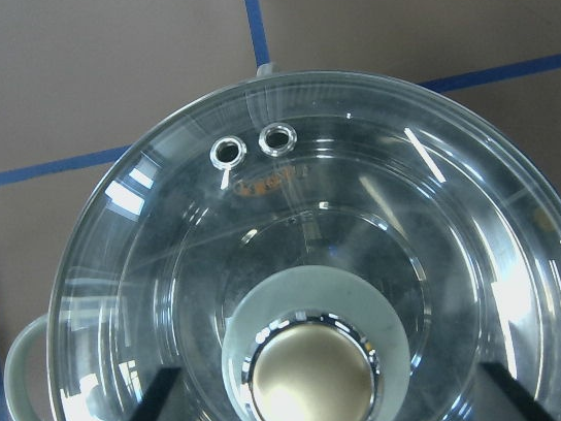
The distance between the lens and the spot at (539,103) is 33 cm.
Straight-line distance, the spot at (231,362) to the spot at (179,116): 11 cm.
Along the camera's viewing axis, the spot at (231,362) is 16 cm out.
From where the picture was taken, the spot at (144,41) is about 36 cm away.
Between the spot at (304,303) and the spot at (492,397), the one that lies farther from the camera is the spot at (304,303).
The camera is separated from the spot at (206,150) by 22 cm.
